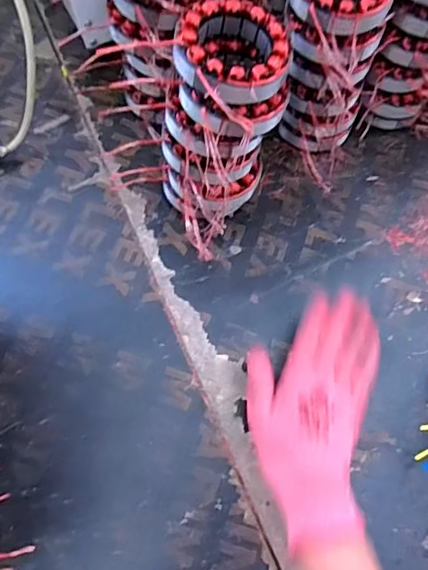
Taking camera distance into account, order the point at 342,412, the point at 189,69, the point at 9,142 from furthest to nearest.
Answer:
the point at 9,142 → the point at 342,412 → the point at 189,69

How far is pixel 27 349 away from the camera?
1.519ft

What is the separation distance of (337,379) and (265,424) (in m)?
0.07

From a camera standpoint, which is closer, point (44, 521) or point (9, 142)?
point (44, 521)

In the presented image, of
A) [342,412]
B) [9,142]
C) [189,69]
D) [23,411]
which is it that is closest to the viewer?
[189,69]

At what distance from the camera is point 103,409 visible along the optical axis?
447 millimetres

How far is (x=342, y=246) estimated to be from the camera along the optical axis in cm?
50.1

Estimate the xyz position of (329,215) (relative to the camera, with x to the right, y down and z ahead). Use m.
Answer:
(0.124, -0.075, 0.513)

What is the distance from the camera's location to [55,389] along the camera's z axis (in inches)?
17.80

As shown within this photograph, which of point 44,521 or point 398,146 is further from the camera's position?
point 398,146

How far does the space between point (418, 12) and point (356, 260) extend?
0.24m

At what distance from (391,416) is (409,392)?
29 mm

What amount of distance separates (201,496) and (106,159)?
33.7 cm

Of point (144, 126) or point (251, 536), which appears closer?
point (251, 536)

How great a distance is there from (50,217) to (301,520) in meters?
0.36

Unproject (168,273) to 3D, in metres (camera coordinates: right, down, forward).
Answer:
(-0.043, -0.013, 0.482)

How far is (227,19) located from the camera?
367 mm

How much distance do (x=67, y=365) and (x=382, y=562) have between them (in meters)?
0.31

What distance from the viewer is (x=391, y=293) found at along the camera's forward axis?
0.48 metres

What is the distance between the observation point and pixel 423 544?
410 mm

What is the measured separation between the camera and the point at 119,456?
17.05 inches

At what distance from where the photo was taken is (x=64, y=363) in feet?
1.50

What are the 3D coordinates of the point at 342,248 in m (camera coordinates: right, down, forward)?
(0.134, -0.039, 0.501)
